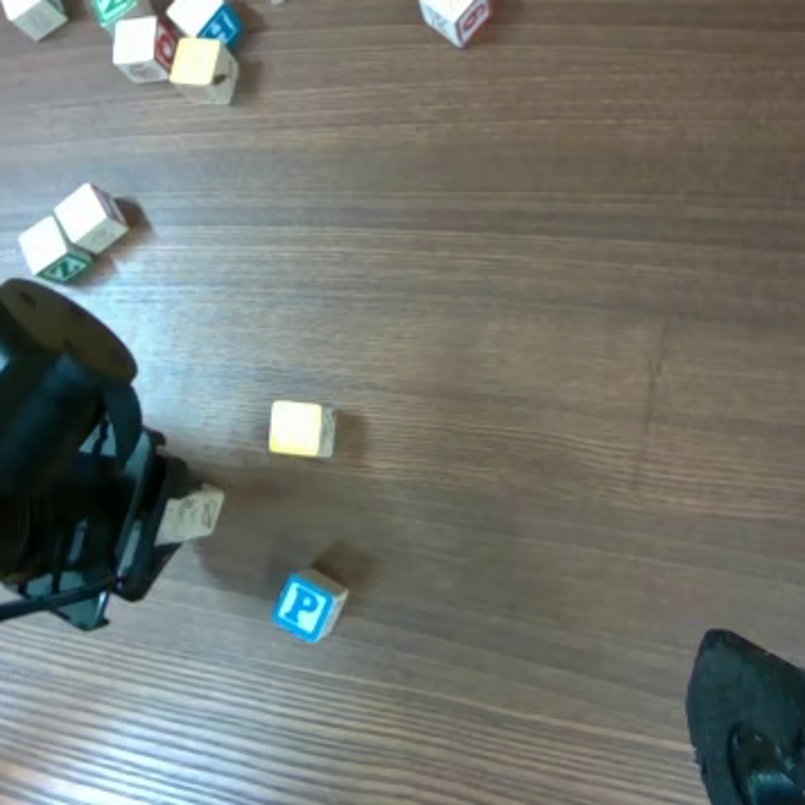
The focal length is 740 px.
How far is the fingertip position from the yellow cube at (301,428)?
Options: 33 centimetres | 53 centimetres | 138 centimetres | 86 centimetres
33 centimetres
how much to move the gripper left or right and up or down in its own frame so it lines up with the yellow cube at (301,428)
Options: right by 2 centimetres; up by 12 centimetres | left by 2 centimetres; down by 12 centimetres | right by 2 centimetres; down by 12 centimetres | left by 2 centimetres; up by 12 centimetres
left by 2 centimetres; down by 12 centimetres
